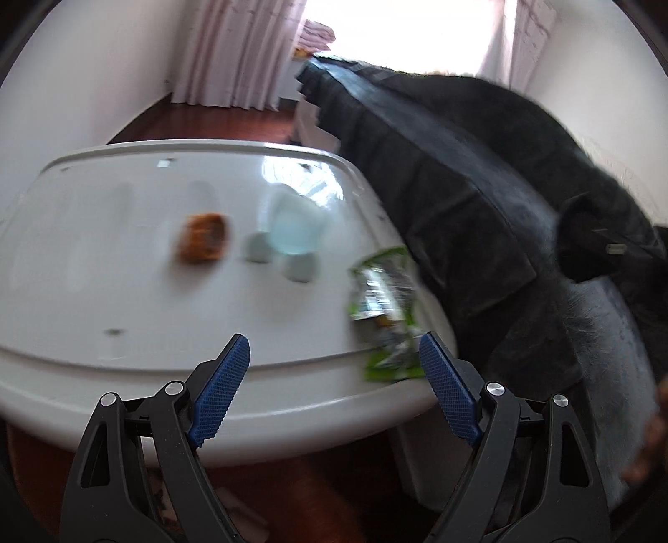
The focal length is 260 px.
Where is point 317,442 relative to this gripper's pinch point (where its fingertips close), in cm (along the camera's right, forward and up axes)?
(-1.3, 2.0, -8.4)

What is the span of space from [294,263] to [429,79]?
449 mm

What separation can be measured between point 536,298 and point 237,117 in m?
1.790

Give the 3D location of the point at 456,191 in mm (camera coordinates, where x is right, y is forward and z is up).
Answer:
(138, 263, 91)

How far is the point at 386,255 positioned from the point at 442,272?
0.091 m

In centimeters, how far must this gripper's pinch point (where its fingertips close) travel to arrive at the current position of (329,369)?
7.8

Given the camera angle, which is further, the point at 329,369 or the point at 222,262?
the point at 222,262

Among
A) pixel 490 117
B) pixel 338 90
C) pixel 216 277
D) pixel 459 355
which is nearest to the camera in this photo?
pixel 216 277

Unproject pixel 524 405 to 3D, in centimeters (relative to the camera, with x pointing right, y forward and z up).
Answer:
(6.0, 5.7, -4.3)

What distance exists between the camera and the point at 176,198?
263 millimetres

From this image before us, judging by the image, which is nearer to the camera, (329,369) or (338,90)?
(329,369)

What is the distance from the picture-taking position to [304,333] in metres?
0.208

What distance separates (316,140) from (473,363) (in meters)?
0.909

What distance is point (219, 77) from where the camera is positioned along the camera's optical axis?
48.81 inches

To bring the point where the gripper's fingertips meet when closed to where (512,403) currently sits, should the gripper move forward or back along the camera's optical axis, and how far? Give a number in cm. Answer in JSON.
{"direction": "back", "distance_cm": 7.4}

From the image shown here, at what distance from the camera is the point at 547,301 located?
171mm

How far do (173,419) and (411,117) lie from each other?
46.4cm

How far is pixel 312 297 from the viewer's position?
0.778 feet

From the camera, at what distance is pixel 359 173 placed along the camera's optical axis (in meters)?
0.426

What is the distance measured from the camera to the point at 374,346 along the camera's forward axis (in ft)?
0.719

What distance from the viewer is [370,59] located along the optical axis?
1.633 m

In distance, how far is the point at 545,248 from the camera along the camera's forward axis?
0.185 metres

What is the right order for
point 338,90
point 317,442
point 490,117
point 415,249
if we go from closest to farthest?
point 317,442 < point 415,249 < point 490,117 < point 338,90

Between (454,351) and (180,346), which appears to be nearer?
(180,346)

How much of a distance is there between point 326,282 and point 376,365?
95 mm

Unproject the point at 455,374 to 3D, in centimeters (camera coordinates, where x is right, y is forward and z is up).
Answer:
(4.1, 7.7, -3.5)

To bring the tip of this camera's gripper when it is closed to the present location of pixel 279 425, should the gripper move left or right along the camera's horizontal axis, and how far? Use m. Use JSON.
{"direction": "left", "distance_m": 0.038}
